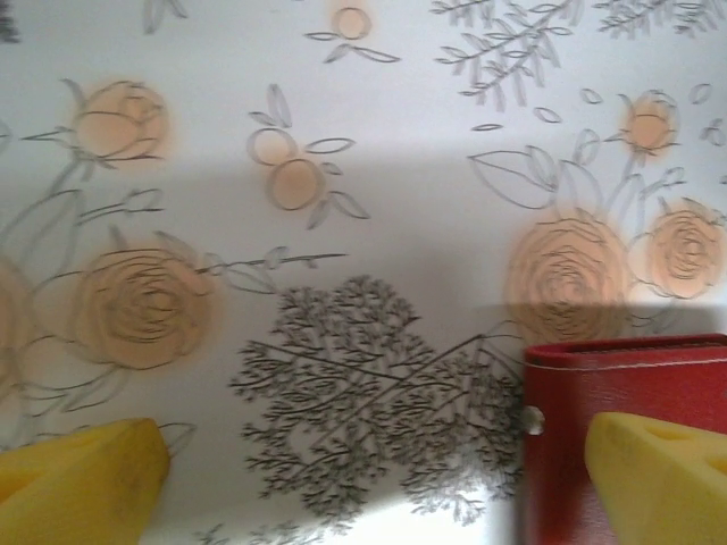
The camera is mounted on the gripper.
Please compute the straight-line distance between the surface at column 535, row 253 and the surface at column 131, row 225. Measure in centimeters. No need to be exact. Leave out the unit. 10
Let me know the depth of the surface at column 535, row 253. Measure in centimeters. No need to be exact. Leave out the unit. 12
am i right that the surface at column 515, row 333 is further from camera than the surface at column 131, row 225
Reply YES or NO. YES
How far is the surface at column 389, row 206 to the surface at column 477, row 433 (centimeters)? No need to be exact. Leave out the unit. 6
distance from camera to the surface at column 516, row 372 (centimeters)? No need to be exact. Leave out the unit. 12
What's the distance from my viewpoint to the surface at column 477, row 433 (centimeters)? No need to be exact. Leave out the unit. 11
What is the distance between the camera and the surface at column 389, row 206 (centimeters)? No need to be exact. Leave out the unit. 11
Quick one: depth of the surface at column 453, row 377 (centimeters)? No need to be exact. Leave out the unit. 11
